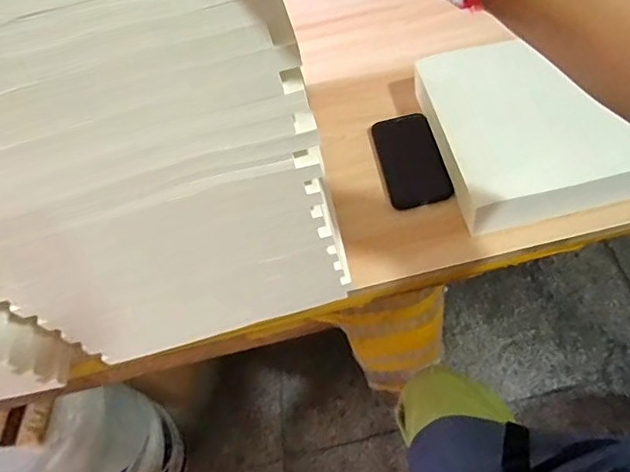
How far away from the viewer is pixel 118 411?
1.02 meters

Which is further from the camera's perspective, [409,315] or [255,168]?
[409,315]

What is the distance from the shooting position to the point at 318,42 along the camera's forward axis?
922 mm

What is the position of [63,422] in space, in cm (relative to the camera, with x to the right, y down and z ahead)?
(-42.4, 31.6, 93.7)

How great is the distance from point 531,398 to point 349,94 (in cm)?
92.5

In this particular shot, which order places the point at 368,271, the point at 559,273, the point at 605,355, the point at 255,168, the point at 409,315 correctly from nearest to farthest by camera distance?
the point at 255,168 < the point at 368,271 < the point at 409,315 < the point at 605,355 < the point at 559,273

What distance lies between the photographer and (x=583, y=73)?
9.72 inches

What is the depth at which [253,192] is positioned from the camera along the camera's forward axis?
383 millimetres

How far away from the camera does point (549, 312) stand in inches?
51.36

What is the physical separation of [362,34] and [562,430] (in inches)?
40.30

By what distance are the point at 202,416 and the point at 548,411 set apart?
0.87 m

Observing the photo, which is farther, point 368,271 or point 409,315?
point 409,315

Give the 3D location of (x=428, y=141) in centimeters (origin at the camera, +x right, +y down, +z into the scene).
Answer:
(15.2, -12.6, 62.5)

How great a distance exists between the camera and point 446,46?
2.523 ft

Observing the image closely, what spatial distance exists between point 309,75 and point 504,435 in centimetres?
72.2

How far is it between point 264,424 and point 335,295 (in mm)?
896

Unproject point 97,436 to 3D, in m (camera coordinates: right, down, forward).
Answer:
(-0.373, 0.345, 0.947)

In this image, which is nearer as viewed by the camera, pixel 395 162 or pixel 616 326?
pixel 395 162

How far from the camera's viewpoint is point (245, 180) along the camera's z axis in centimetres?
37.4

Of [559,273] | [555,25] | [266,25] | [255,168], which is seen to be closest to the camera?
[555,25]

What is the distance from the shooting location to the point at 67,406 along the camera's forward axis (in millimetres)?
950

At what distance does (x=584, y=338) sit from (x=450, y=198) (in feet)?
3.06

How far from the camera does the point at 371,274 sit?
55.4 cm
